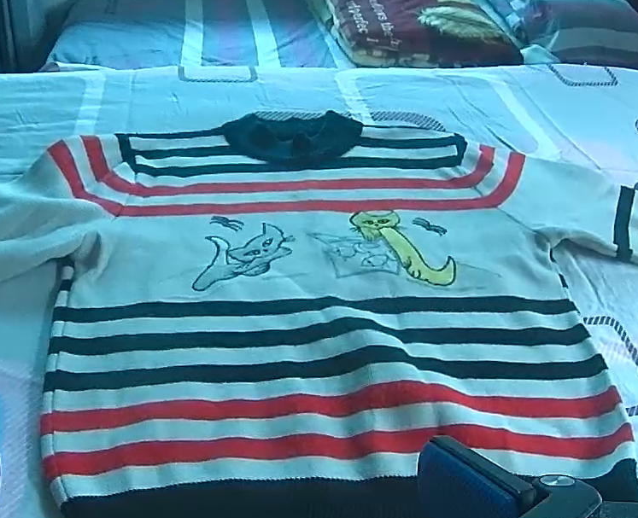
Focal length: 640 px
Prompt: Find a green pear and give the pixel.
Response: There isn't a green pear in this view.

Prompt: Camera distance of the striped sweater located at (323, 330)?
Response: 49.3 cm.

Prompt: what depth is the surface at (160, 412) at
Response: Somewhere near 41.9 cm.

